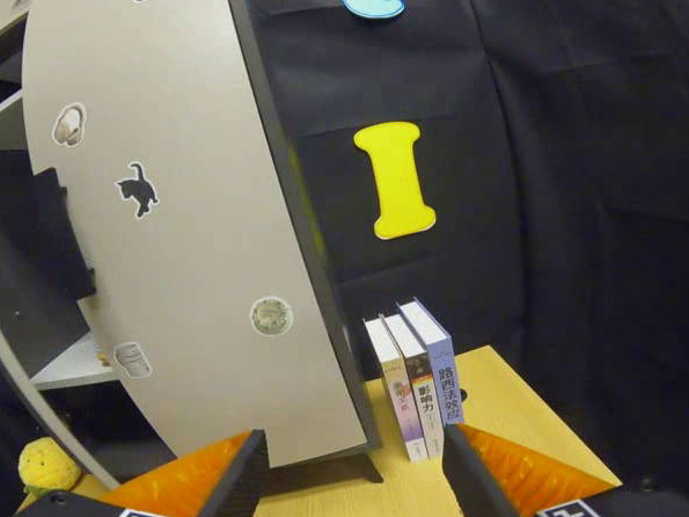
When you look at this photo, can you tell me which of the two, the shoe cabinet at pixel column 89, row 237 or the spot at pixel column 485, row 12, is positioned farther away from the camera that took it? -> spot at pixel column 485, row 12
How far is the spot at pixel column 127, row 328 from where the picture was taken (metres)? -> 0.360
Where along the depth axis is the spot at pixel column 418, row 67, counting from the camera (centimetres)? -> 80.7
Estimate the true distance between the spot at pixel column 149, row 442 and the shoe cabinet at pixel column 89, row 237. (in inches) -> 15.6
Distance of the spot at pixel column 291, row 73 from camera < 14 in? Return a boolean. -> False
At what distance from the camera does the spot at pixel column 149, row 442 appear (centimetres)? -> 47.3
